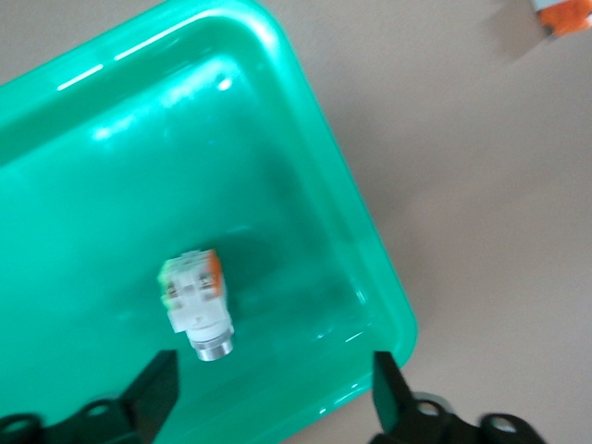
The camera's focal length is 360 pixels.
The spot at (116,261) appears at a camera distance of 22.0 centimeters.
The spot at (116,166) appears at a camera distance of 20.4 centimeters.
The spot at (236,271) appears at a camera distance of 23.9 centimeters.
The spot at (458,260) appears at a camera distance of 27.5 centimeters.
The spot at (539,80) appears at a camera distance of 24.3 centimeters.
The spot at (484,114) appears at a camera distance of 24.2 centimeters.
